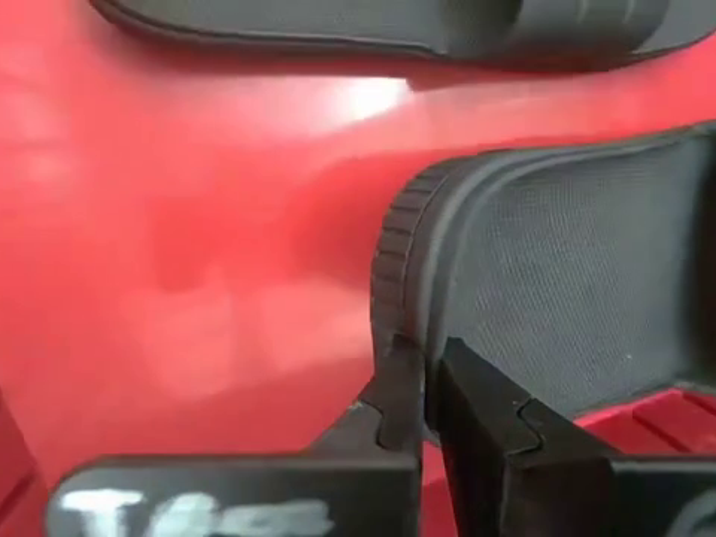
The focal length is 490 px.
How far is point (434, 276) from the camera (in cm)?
10.1
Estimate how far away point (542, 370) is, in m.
0.156
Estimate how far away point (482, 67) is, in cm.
20.0
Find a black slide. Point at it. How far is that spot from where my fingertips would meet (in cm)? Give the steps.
Where the fingertips would meet: at (429, 354), depth ≈ 10.9 cm
Black slide: at (533, 35), depth ≈ 16.5 cm
Forward = object depth - fingertip depth = 16.5 - 10.9 = 5.6 cm
Right of the fingertips ≈ 4.1 cm
Down from the fingertips ≈ -10.0 cm
Straight-line distance = √(forward² + right² + down²) = √(5.6² + 4.1² + (-10.0)²) = 12.2 cm
